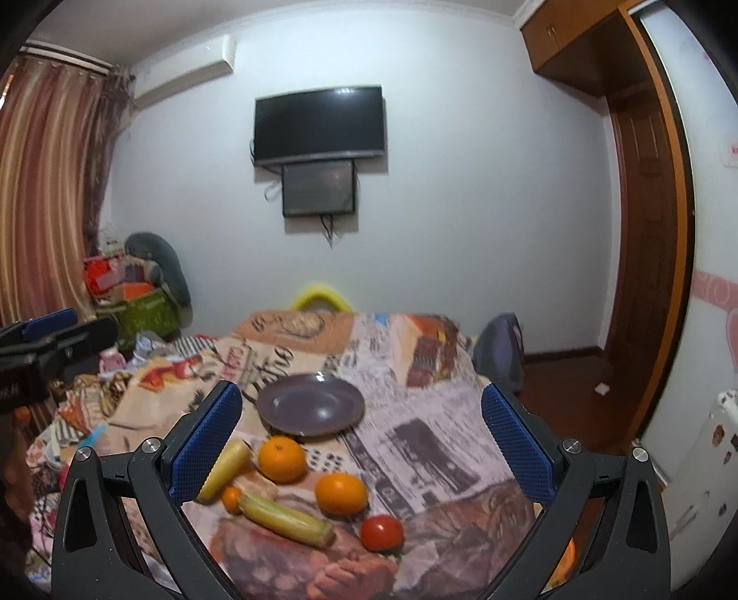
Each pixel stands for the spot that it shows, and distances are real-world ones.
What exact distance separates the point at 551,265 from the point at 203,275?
219.5 cm

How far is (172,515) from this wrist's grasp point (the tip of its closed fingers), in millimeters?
99

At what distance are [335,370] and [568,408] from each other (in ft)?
4.504

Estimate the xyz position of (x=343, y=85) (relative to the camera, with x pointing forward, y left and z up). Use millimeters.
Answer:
(1269, 96, 1254)

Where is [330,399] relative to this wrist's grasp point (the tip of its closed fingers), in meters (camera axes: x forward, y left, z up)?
(0.381, 0.057, -0.139)

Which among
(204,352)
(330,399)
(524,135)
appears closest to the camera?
(330,399)

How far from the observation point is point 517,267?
5.003ft

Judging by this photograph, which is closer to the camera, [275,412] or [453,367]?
[275,412]

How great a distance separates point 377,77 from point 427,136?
47.5 cm

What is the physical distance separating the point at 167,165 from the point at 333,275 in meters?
1.372

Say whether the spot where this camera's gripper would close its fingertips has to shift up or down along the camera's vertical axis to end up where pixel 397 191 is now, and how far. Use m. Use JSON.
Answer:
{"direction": "up", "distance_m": 0.649}

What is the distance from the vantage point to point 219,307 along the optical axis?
5.380 ft

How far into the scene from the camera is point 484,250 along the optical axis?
1505 mm

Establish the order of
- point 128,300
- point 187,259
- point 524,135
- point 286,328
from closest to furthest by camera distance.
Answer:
1. point 286,328
2. point 128,300
3. point 524,135
4. point 187,259

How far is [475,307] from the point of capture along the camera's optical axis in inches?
62.93

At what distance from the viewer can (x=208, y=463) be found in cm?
7.8

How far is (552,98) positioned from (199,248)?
2.520 m

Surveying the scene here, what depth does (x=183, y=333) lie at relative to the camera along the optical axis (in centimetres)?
169.7

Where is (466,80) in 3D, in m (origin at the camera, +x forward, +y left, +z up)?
(1.218, -0.630, 1.343)

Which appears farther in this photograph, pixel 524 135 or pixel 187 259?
pixel 187 259

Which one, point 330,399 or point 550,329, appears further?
point 550,329

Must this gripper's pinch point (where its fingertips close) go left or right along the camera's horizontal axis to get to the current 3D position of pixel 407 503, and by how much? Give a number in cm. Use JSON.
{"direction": "right", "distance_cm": 5.9}

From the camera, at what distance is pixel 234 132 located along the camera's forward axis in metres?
1.355

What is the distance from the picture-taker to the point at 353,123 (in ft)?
4.197

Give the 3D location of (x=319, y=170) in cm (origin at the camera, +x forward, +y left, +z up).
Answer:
(134.9, 21.1, 69.7)

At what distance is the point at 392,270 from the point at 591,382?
1499 mm

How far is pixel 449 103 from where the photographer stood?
127.5 centimetres
